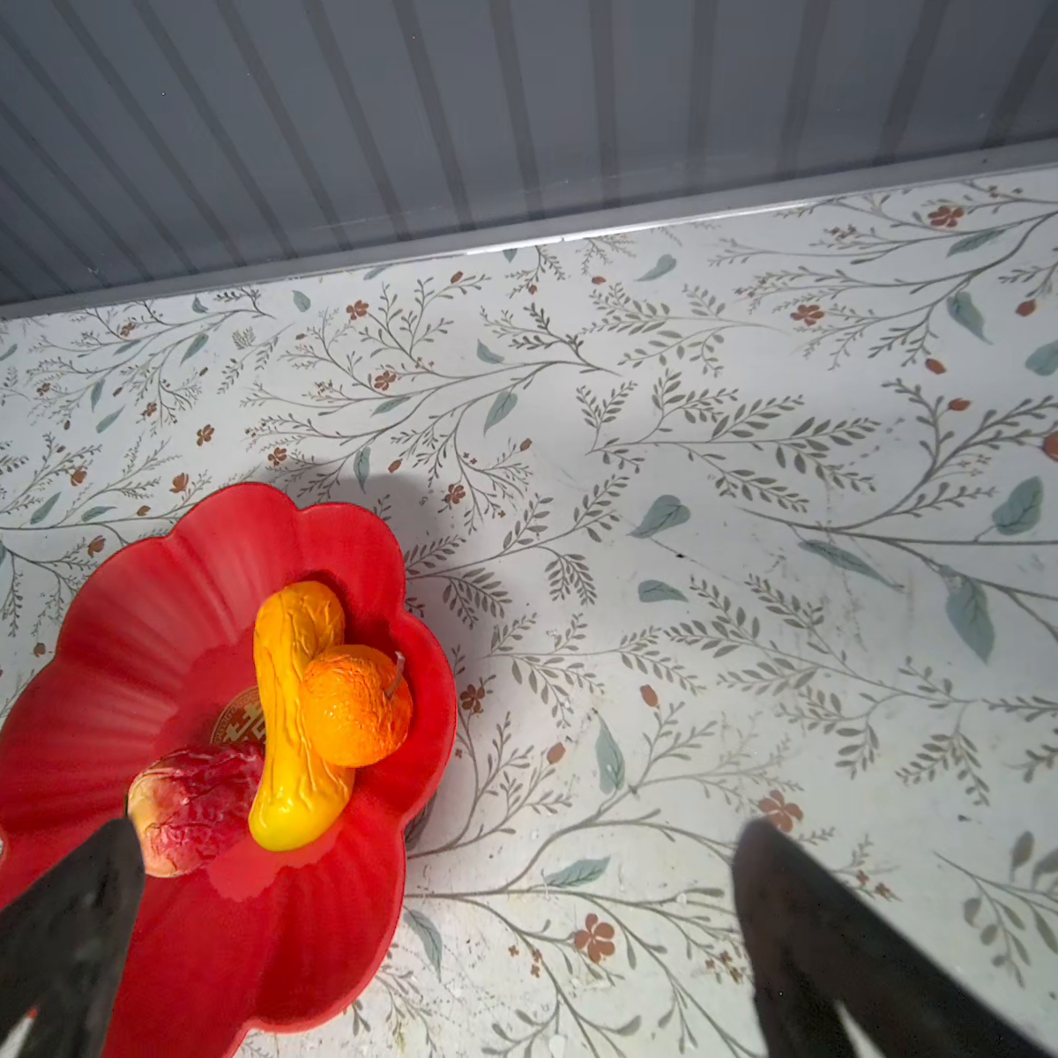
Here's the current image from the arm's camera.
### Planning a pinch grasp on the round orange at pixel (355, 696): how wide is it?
Roughly 0.049 m

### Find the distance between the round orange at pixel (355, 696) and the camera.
Roughly 0.255 m

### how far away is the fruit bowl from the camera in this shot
Roughly 0.265 m

